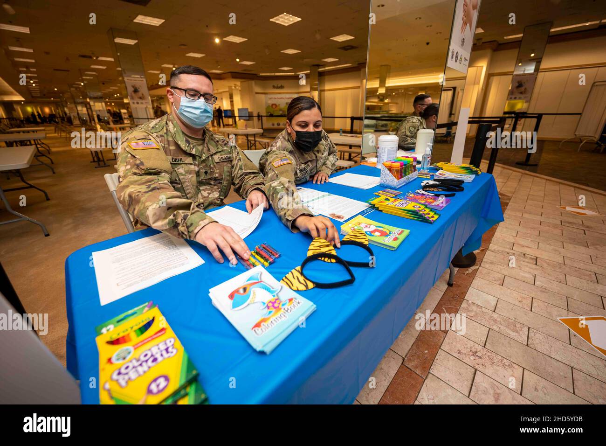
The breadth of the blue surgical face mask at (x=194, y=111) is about 0.147 m.
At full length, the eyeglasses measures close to 0.167 m.
